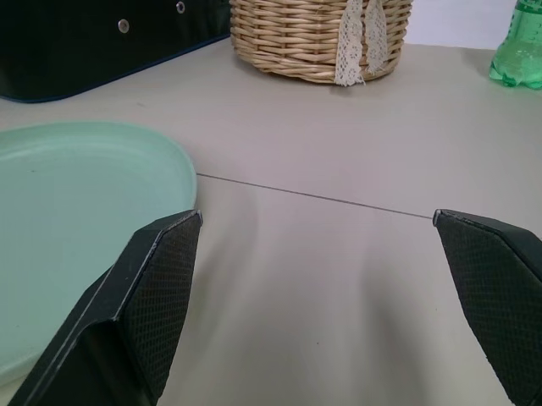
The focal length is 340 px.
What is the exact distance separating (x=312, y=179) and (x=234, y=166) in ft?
0.18

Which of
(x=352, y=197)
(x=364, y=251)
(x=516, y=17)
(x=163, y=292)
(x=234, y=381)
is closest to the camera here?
(x=163, y=292)

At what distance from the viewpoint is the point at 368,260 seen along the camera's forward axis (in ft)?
0.55

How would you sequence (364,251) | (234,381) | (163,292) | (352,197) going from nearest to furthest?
(163,292), (234,381), (364,251), (352,197)

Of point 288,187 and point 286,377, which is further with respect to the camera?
point 288,187

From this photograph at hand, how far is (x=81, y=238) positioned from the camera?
17.3 centimetres

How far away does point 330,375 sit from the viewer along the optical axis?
12.2 cm

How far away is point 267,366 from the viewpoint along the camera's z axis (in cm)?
12.3

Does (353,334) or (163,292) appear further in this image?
(353,334)

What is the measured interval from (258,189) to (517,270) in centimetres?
16.0

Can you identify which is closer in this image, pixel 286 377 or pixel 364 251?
pixel 286 377

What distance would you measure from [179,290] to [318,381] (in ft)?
0.23

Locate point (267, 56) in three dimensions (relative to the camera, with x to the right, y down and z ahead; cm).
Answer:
(0.1, -16.1, 36.7)

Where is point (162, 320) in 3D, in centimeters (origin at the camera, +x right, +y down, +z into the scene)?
(-2.2, 2.5, 7.1)

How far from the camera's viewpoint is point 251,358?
0.13 m

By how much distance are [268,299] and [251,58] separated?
310 mm

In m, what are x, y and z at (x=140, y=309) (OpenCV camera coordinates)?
(-0.024, 0.020, 0.063)

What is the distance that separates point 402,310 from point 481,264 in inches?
2.83

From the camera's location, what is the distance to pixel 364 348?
13.1 centimetres

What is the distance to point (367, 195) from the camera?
8.37 inches

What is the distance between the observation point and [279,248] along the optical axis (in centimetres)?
17.3

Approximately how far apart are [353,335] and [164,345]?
0.09 meters

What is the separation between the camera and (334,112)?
1.033ft
